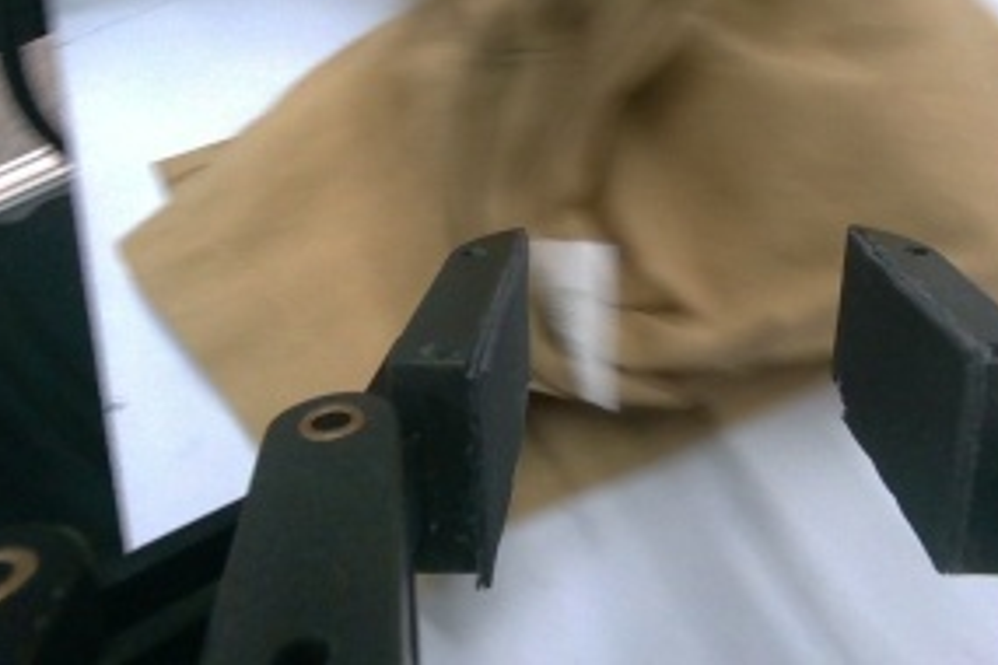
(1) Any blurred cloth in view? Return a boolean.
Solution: True
